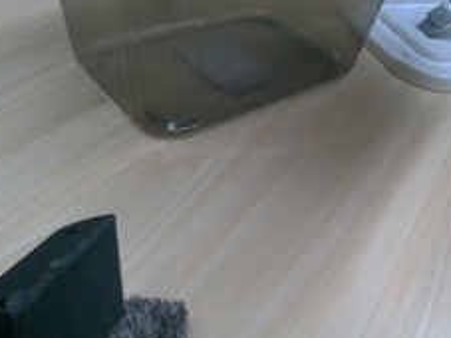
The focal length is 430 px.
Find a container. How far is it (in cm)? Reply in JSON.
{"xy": [203, 42], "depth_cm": 23.1}
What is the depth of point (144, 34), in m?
0.217
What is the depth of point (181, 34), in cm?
22.0
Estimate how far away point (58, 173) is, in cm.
23.8
